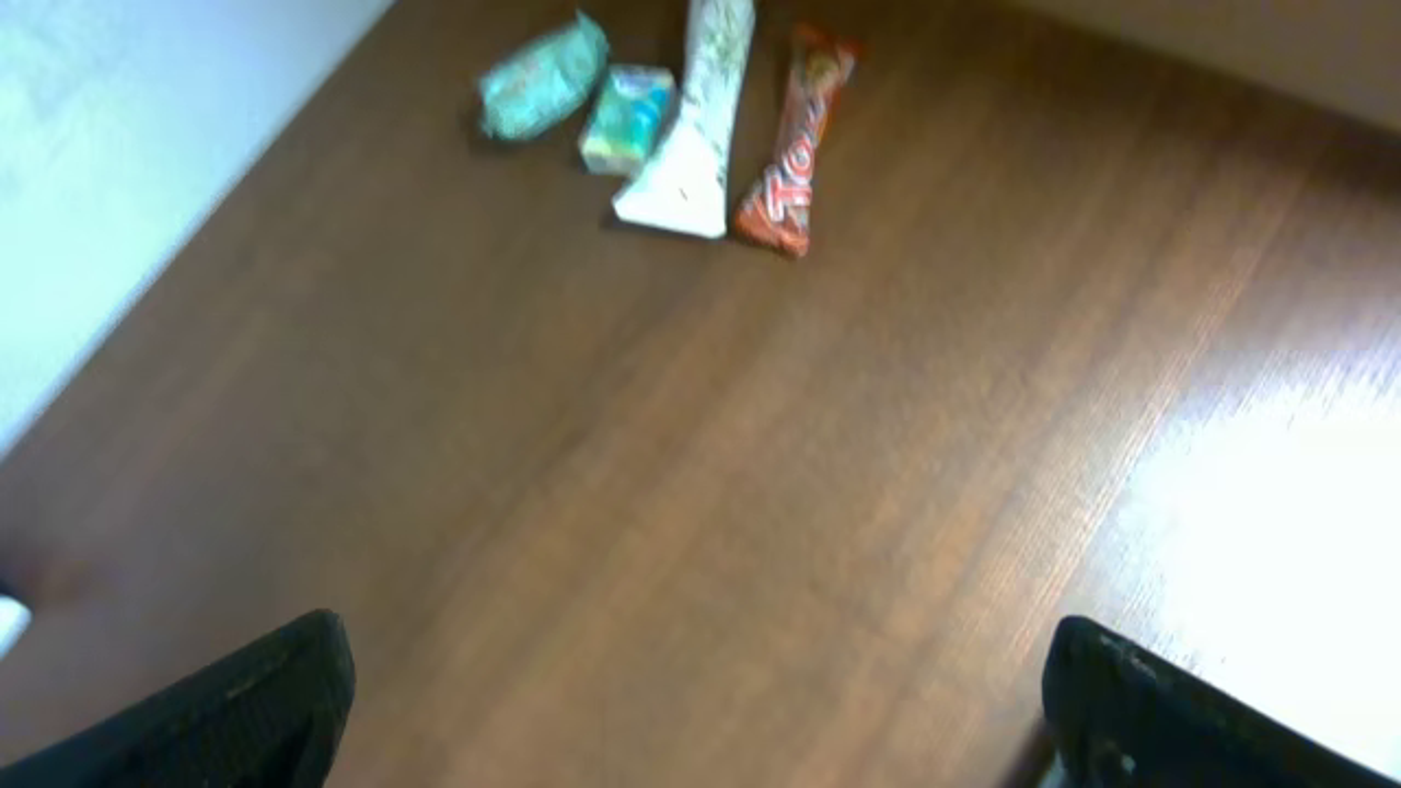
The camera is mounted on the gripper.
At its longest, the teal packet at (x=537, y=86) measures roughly 4.5 inches.
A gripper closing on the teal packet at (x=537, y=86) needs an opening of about 2.2 inches.
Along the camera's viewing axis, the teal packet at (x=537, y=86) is 20.8 inches out.
